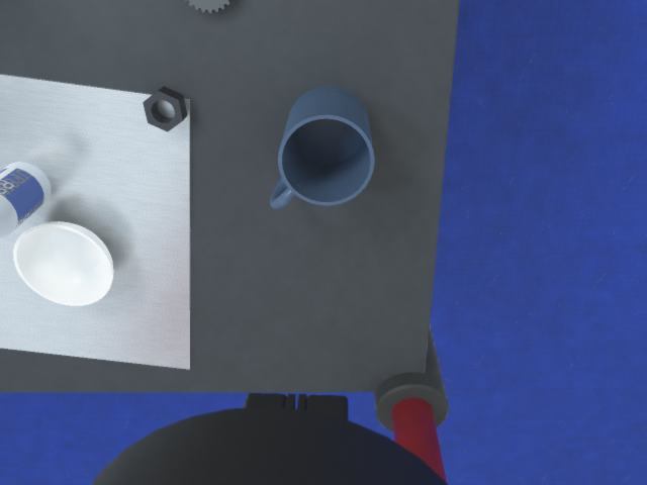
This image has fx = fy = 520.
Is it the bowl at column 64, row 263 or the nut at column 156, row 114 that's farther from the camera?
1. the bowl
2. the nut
1

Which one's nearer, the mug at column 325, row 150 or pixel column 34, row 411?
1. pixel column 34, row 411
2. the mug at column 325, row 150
2

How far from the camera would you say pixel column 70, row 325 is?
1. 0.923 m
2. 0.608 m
2

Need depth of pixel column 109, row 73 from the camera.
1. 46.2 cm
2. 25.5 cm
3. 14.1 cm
1

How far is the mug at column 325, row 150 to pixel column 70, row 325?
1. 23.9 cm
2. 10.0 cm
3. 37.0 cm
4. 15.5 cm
3

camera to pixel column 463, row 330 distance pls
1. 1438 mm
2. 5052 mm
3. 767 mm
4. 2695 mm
1

